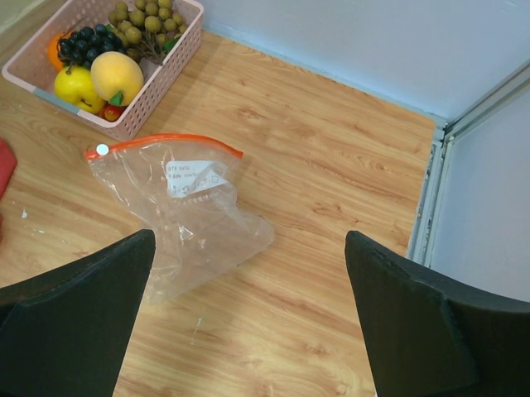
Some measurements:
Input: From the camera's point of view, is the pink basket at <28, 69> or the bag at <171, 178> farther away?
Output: pink basket
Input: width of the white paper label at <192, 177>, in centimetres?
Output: 4.5
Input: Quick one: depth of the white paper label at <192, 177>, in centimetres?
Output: 46.1
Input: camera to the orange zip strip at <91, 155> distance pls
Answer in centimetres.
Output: 45.3
